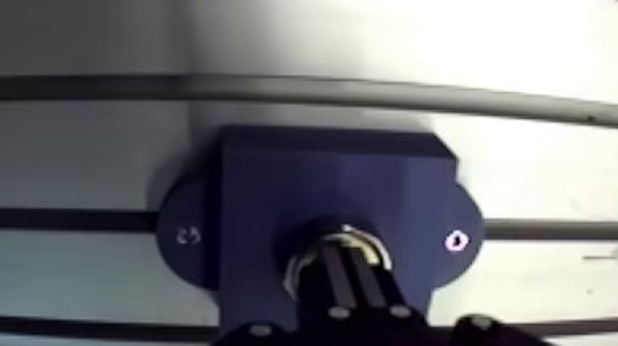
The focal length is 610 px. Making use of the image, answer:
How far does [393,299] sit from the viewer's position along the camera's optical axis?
0.498 ft

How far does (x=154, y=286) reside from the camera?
22.4 cm

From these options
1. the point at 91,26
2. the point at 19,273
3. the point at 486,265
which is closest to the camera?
the point at 91,26

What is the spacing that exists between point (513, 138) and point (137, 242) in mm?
144

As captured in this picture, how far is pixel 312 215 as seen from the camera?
0.19m

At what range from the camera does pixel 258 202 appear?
189mm

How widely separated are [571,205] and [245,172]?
0.442 feet

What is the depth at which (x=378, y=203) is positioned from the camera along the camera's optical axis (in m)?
0.20

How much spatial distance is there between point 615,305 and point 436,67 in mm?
148

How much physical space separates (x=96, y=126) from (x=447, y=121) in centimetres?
12.2

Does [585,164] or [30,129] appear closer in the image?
[30,129]

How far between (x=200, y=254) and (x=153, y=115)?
51mm

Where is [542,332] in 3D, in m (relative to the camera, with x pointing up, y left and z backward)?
(-0.070, -0.107, -0.255)

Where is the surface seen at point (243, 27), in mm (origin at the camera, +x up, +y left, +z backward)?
(47, 20, -192)

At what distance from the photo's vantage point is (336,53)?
0.651ft

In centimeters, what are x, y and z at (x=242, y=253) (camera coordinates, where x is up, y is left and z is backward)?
(-2.6, 2.1, -19.4)

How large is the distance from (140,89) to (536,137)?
0.473 ft

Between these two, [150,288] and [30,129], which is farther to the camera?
[150,288]

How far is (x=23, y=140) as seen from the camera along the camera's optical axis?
19.6 cm

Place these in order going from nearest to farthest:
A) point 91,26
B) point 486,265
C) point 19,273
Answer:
point 91,26 → point 19,273 → point 486,265

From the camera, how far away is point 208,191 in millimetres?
201

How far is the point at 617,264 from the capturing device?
24.7 cm

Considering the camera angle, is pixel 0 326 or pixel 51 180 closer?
pixel 51 180
